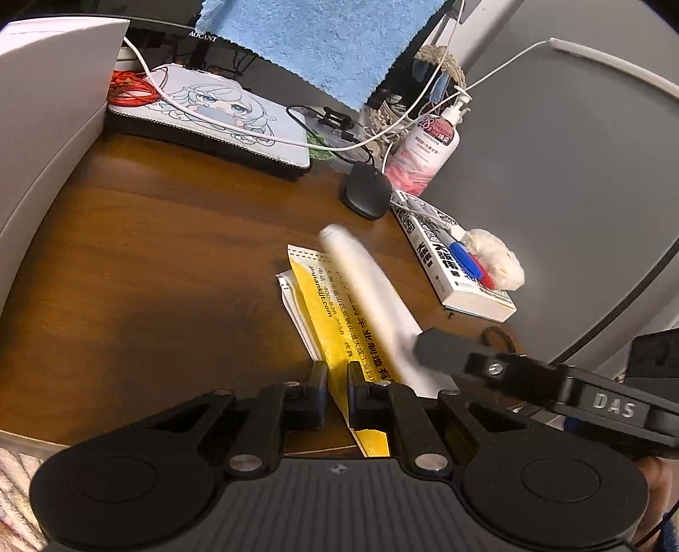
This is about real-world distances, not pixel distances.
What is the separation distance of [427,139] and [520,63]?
25.4 cm

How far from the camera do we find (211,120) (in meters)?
0.251

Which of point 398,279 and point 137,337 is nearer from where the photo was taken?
point 137,337

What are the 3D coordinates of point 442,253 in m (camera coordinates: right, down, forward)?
(0.111, -0.046, 0.330)

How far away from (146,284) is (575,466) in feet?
0.638

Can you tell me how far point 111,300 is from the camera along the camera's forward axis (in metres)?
0.132

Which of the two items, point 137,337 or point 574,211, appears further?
point 574,211

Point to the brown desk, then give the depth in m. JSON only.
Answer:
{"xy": [170, 263], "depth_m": 0.169}

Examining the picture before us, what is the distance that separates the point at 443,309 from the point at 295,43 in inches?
16.03

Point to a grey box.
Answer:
(47,111)

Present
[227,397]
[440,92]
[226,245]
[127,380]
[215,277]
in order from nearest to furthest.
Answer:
[227,397] → [127,380] → [215,277] → [226,245] → [440,92]

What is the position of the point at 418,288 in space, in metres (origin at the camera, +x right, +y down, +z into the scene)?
(0.077, -0.007, 0.304)

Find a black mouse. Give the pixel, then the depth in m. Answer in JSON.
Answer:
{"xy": [367, 191], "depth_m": 0.354}

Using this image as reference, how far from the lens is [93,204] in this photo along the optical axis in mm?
160

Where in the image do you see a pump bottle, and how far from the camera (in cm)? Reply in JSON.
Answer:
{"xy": [429, 149], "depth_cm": 41.9}

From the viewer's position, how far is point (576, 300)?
307mm

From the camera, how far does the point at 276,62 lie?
1.159ft

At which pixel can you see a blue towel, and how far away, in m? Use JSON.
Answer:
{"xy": [323, 43], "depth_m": 0.346}

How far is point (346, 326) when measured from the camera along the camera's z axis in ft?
0.601

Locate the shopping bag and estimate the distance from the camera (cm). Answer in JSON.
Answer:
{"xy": [382, 314], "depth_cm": 16.8}

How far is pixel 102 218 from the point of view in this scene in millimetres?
157

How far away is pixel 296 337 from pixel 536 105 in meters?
0.489

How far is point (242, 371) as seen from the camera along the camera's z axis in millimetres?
151
